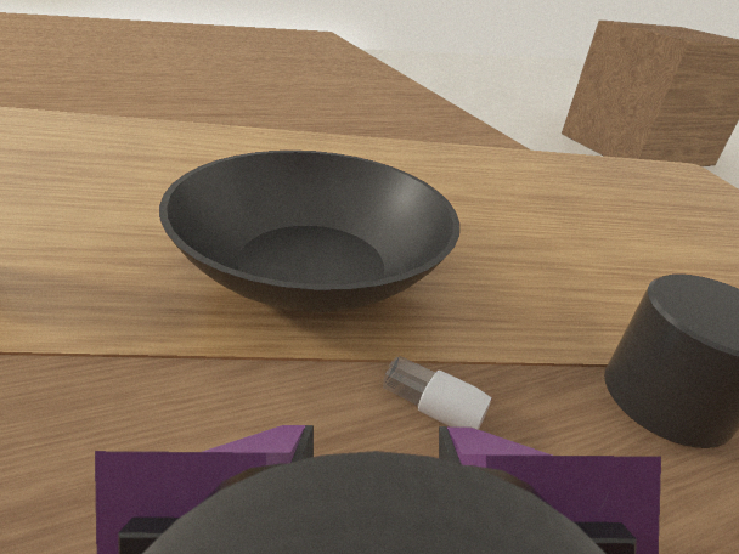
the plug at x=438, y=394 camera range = 7in
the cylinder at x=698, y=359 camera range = 6in
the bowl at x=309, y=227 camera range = 10in
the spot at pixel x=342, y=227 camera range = 10in
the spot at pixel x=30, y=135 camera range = 13in
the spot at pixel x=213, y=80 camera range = 19in
